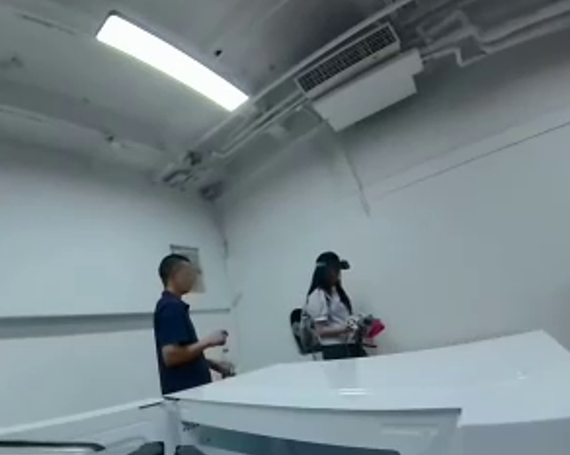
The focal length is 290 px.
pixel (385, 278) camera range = 2.91m
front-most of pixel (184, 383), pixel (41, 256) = pixel (184, 383)
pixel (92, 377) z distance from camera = 1.86m
